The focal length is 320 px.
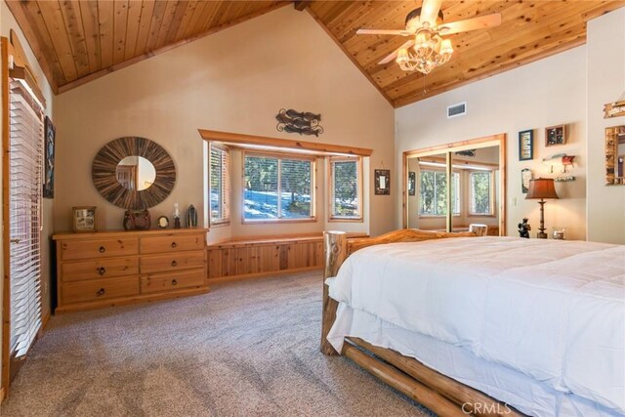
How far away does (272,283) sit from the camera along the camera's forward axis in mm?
4758

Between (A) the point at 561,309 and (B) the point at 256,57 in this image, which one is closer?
(A) the point at 561,309

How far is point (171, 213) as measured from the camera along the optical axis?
433 cm

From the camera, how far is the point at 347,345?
2.37 meters

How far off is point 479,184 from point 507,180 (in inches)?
21.9

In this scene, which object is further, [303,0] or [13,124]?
[303,0]

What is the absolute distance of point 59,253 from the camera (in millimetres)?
3432

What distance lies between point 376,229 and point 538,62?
351cm

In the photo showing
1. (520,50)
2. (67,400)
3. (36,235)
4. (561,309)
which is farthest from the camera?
(520,50)

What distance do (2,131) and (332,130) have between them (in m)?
4.46

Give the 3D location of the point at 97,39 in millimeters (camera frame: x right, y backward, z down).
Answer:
(-2154, -3250, -1690)

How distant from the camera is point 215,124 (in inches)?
183

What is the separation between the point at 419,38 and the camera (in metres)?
2.80

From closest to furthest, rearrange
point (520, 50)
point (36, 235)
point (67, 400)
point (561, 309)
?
point (561, 309) < point (67, 400) < point (36, 235) < point (520, 50)

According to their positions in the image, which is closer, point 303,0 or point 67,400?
point 67,400

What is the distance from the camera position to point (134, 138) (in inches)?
162

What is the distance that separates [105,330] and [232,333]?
1186 millimetres

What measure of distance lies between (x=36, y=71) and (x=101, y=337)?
95.7 inches

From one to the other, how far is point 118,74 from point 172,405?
3.89m

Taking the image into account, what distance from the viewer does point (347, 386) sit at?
205 cm

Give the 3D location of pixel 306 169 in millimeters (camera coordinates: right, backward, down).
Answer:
(-128, -6574, -790)

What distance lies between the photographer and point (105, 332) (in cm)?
294

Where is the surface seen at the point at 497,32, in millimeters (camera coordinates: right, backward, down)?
(2432, -4270, -2310)
